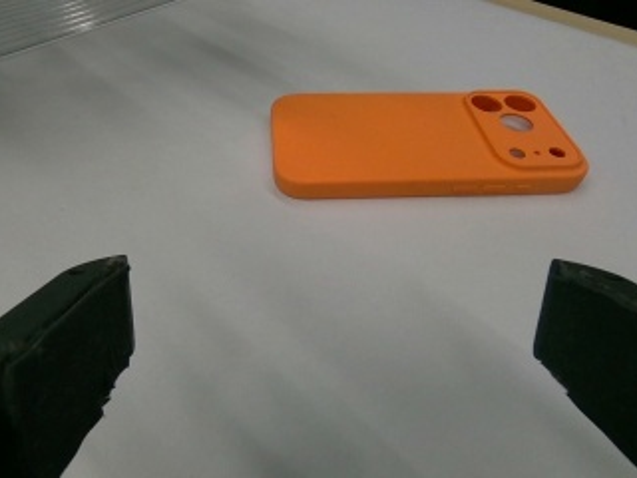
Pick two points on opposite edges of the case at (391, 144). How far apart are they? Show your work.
Actual size ≈ 15.0 cm
Opposite edges: (271, 146), (574, 142)
Size in pixels = √((574 − 271)² + (146 − 142)²) = 303 px
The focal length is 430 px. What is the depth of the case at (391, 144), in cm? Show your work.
Depth = focal length × actual size / size in pixels = 430 × 15.0 / 303 = 21.3 cm
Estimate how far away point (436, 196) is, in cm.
20.4
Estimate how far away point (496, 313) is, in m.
0.163
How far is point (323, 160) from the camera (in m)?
0.206
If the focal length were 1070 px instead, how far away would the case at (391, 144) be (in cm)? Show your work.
Depth = focal length × actual size / size in pixels = 1070 × 15.0 / 303 = 53.0 cm
